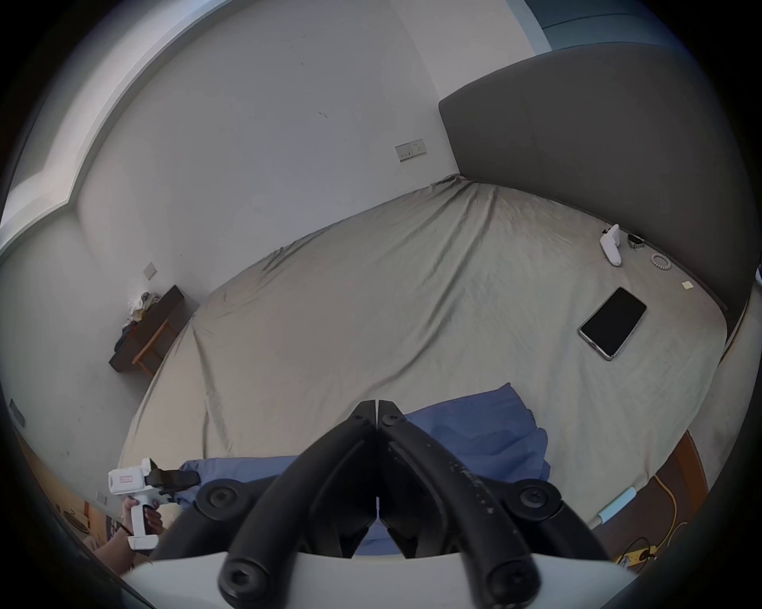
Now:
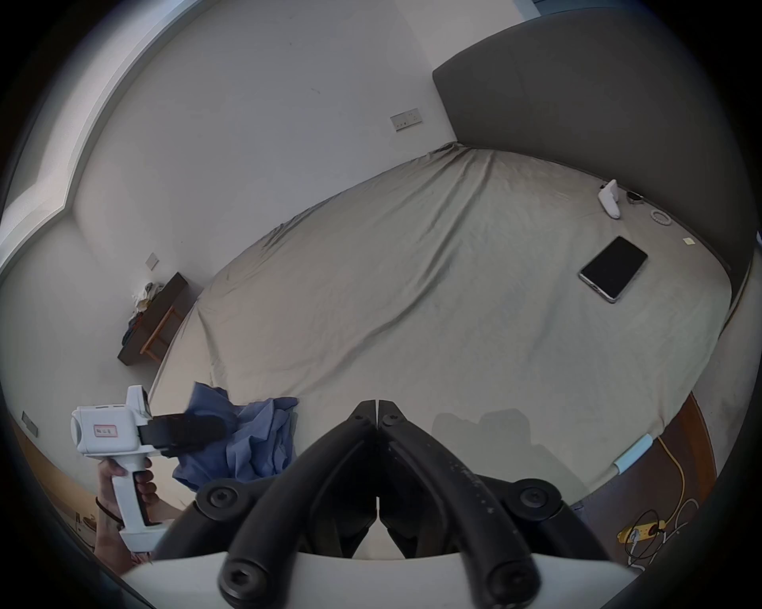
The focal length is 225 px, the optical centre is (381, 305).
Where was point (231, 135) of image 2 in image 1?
[237, 153]
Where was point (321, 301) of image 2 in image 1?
[321, 343]
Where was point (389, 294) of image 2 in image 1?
[390, 344]
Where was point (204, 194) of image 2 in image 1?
[206, 211]
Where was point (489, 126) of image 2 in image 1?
[493, 161]
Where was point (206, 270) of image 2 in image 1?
[204, 284]
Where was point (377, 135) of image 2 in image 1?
[381, 164]
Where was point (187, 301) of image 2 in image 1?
[183, 316]
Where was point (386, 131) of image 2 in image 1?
[390, 160]
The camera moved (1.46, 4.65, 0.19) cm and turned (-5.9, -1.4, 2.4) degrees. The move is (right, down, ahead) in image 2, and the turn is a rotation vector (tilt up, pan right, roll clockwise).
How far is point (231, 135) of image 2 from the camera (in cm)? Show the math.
In image 1: (237, 153)
Lens distortion: too large to triangulate
Depth by eye ≈ 88.5 cm
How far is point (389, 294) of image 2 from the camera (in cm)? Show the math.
In image 1: (390, 344)
Lens distortion: small
With the camera's turn undone = (390, 344) rotated by (5.9, 1.4, -2.4) degrees = (396, 320)
Shift in y = 320 - 294 = 26 px
Pixels from centre = 320 - 305 = 15 px
Depth = (focal length * move down - pixels from centre * move ahead) / shift = (225 * 4.65 - 15 * 0.19) / 26 = (1046.25 - 2.85) / 26 = 1043.4 / 26 = 40.1 cm
